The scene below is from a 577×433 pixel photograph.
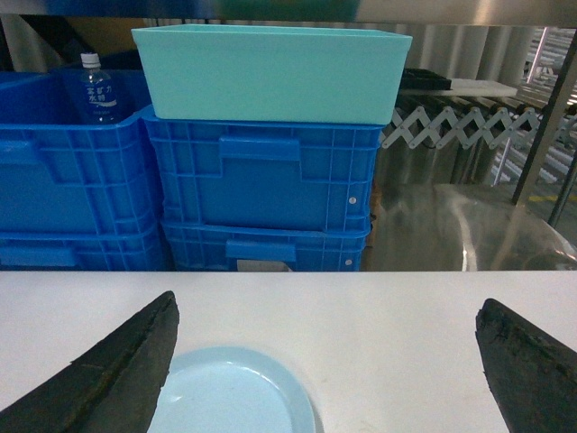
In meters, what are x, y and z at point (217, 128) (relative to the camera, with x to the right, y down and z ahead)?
(-0.097, -0.122, 0.457)

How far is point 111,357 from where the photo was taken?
0.237 feet

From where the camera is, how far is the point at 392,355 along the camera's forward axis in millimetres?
402

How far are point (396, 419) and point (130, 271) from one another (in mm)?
408

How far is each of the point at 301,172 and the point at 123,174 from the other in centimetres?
22.9

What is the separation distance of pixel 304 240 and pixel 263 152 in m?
0.149

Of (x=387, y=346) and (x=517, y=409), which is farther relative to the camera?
(x=387, y=346)

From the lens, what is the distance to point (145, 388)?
0.082 m

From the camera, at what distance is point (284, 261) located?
0.554m

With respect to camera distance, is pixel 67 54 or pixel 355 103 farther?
pixel 67 54

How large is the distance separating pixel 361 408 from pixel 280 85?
0.358 m

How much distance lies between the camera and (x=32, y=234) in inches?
19.67

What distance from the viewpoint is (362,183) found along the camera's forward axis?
497mm

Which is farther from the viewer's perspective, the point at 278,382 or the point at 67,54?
the point at 67,54

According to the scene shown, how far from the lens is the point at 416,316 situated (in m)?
0.459

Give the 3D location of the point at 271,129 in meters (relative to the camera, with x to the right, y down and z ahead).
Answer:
(-0.028, -0.120, 0.456)

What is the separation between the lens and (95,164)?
1.473 feet
